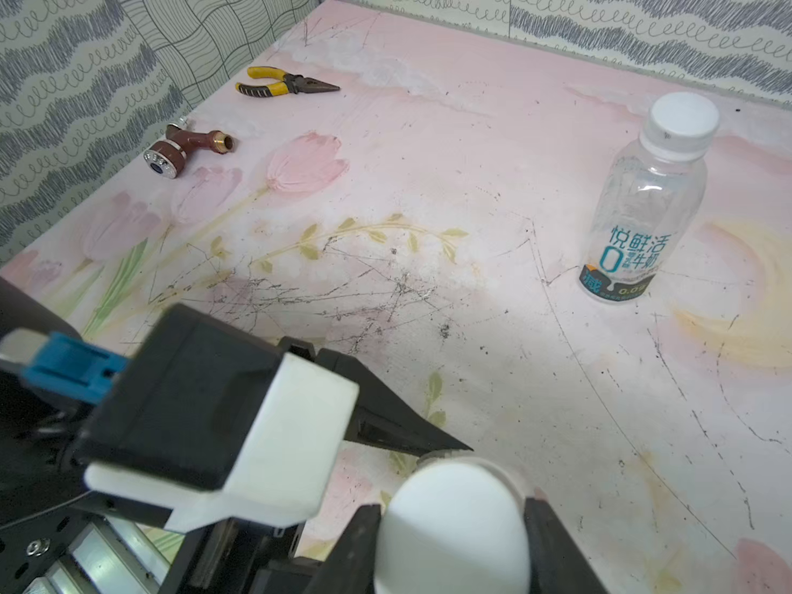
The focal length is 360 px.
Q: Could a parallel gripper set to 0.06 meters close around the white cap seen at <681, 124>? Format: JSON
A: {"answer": true}
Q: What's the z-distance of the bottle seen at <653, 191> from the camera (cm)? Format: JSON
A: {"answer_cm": 24.2}
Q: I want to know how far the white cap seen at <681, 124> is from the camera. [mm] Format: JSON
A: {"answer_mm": 214}
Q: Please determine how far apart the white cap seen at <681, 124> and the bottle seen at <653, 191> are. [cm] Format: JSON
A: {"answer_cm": 4.0}
